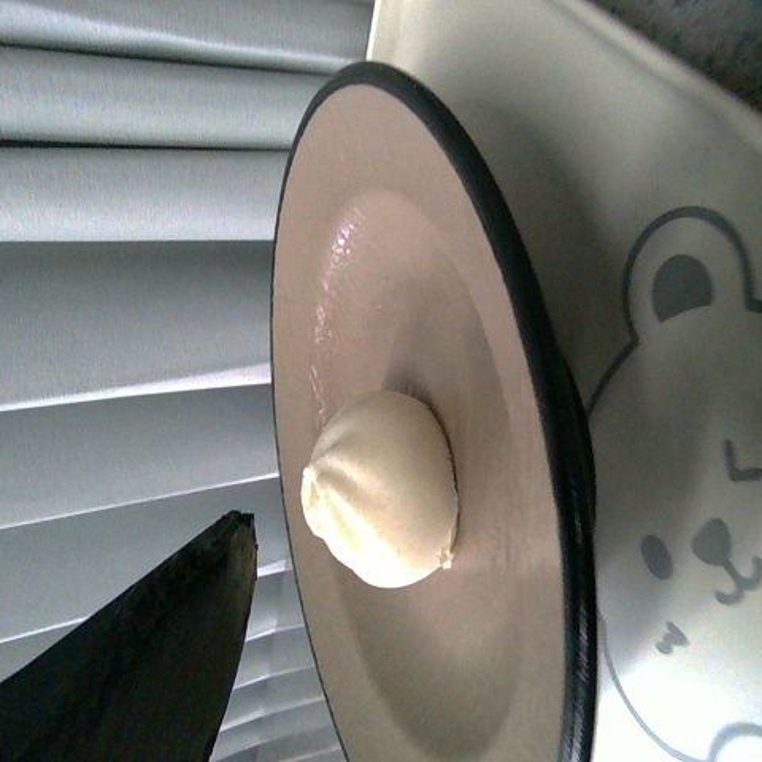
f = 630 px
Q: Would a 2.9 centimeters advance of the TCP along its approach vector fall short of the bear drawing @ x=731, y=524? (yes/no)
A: No
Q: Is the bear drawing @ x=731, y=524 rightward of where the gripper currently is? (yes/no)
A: Yes
